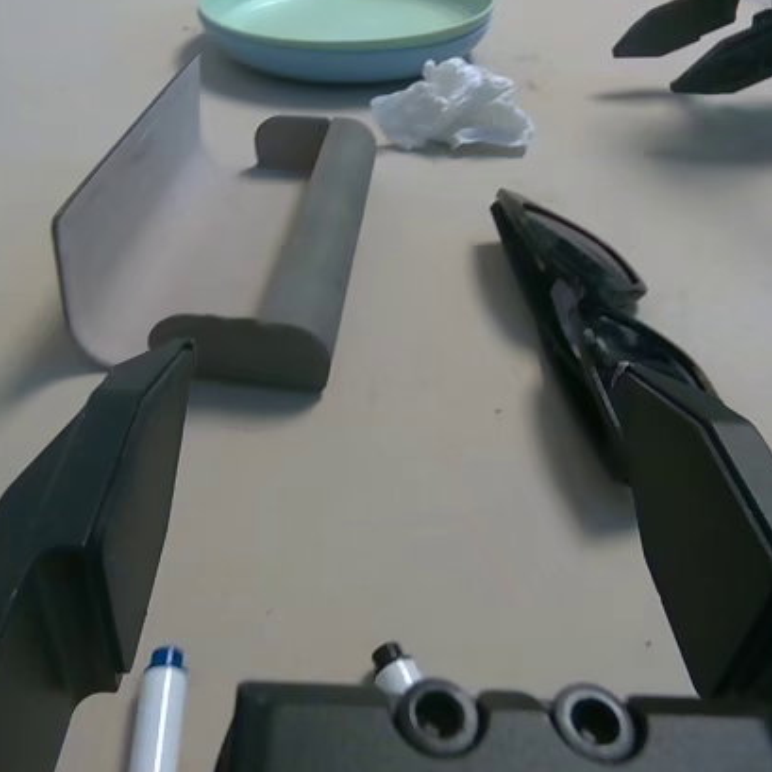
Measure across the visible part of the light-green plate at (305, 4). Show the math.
Physical size ≈ 18.5 cm
Endpoints: (201, 4), (491, 4)
Apparent size = 491 - 201 = 290 px
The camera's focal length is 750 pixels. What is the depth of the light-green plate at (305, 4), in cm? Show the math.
Distance from the camera = focal length · physical size / apparent size = 750 · 18.5 / 290 = 47.8 cm
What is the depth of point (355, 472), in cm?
21.0
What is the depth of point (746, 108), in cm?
41.3
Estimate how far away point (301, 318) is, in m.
0.225
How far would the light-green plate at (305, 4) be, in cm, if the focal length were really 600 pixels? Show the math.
Distance from the camera = focal length · physical size / apparent size = 600 · 18.5 / 290 = 38.3 cm
